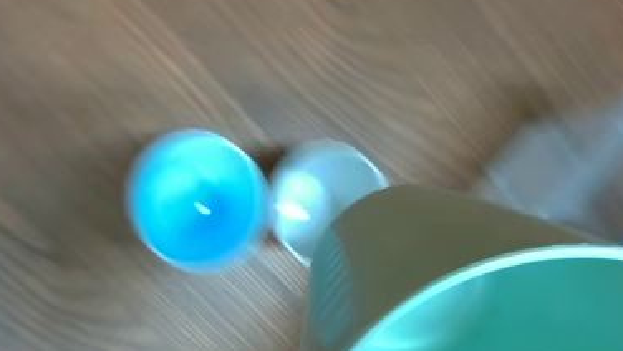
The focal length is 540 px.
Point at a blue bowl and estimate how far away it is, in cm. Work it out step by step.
Position in the image: (194, 181)
Endpoints: (150, 248), (244, 154)
Span in the image = √((244 − 150)² + (248 − 154)²) = 133 px
Physical span ≈ 7.7 cm
Depth = focal length × physical span / span in the image = 540 × 7.7 / 133 = 31.3 cm
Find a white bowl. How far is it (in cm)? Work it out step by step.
Position in the image: (323, 177)
Endpoints: (276, 231), (356, 150)
Span in the image = √((356 − 276)² + (231 − 150)²) = 114 px
Physical span ≈ 8.6 cm
Depth = focal length × physical span / span in the image = 540 × 8.6 / 114 = 40.7 cm
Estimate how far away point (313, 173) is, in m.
0.403
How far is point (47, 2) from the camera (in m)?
0.354
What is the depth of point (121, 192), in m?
0.374
